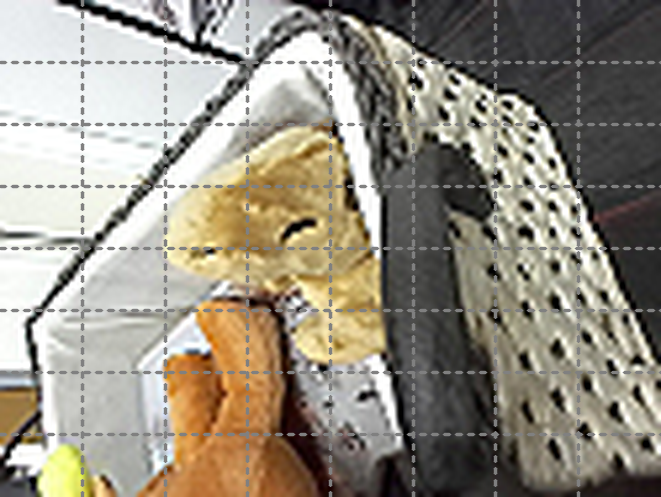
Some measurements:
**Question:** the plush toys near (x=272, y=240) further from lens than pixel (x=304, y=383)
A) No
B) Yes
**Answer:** A

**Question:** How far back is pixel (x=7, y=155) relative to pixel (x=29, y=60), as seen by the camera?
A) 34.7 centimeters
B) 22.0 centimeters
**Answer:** B

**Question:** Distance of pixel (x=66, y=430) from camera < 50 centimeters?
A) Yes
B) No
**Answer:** A

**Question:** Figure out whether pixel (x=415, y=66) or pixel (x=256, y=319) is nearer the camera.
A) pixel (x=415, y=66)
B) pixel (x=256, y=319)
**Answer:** A

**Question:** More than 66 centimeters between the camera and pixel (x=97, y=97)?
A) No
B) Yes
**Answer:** B

